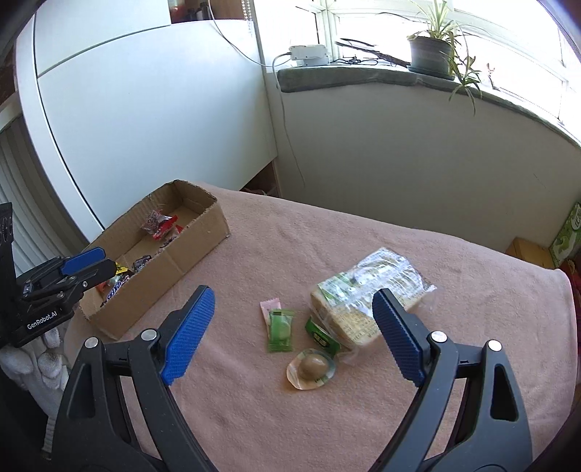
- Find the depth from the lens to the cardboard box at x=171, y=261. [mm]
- around 256mm
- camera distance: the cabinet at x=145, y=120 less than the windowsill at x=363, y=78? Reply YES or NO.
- YES
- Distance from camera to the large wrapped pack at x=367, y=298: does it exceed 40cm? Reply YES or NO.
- NO
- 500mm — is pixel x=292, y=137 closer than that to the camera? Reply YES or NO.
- NO
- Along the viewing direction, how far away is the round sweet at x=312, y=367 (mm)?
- around 173mm
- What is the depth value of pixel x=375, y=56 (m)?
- around 0.727m
